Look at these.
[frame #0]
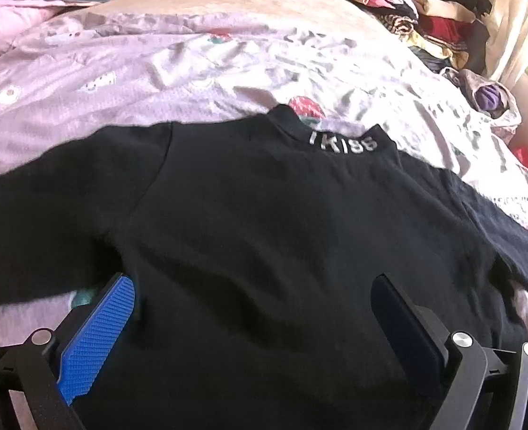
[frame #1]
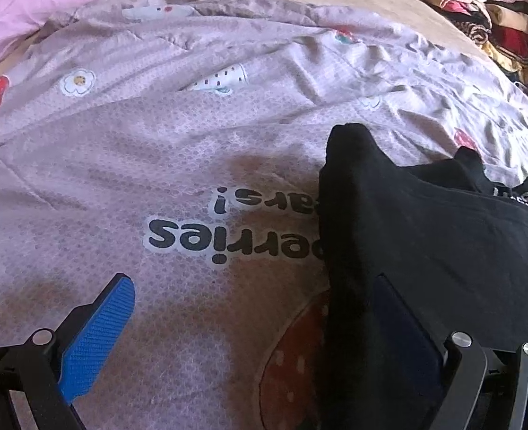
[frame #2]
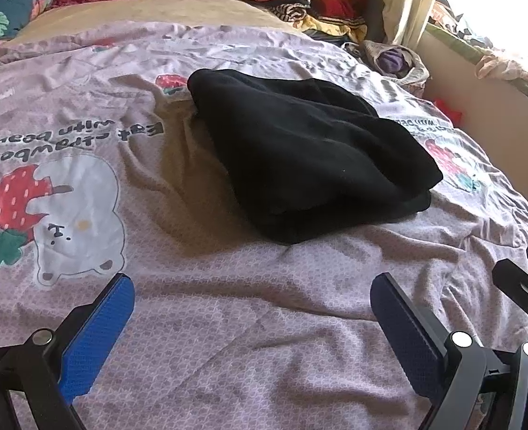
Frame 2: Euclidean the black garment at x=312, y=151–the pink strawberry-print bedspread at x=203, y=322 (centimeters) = 13.9
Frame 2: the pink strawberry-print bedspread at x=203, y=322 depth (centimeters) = 16.2
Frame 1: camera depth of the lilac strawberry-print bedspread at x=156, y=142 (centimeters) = 18.6
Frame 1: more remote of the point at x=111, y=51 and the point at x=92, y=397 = point at x=111, y=51
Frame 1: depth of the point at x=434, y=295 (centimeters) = 13.8
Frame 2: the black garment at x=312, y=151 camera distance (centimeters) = 21.0
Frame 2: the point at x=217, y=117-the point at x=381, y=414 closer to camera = point at x=381, y=414
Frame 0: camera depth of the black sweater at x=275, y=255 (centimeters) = 21.6
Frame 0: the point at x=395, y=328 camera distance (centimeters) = 8.9
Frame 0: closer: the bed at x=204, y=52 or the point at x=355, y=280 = point at x=355, y=280
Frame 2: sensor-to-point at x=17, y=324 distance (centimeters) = 12.0
